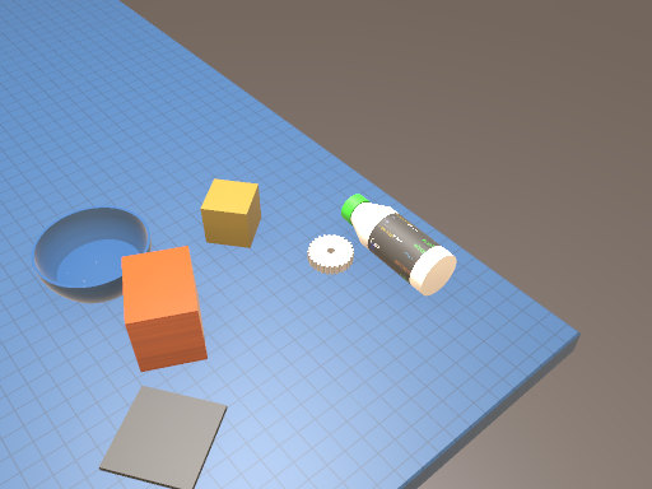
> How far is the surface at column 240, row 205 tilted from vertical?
90 degrees
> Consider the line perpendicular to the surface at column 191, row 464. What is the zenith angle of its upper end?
0 degrees
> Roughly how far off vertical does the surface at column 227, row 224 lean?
0 degrees
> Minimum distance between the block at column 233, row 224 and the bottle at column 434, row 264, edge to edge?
8.5cm
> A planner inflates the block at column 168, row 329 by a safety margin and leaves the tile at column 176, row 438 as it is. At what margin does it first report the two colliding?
1.7cm
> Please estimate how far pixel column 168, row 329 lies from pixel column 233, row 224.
15.0cm
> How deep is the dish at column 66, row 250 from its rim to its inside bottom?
3.3cm
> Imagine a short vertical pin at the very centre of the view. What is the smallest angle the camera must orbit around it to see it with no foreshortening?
45 degrees
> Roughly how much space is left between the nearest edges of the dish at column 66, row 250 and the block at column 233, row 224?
5.1cm
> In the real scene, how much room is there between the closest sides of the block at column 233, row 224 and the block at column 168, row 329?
6.9cm
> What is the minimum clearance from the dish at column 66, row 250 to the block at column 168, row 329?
0.7cm
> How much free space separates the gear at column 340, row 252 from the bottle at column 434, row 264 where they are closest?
0.8cm
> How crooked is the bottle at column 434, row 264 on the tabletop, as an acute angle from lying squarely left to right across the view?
51 degrees
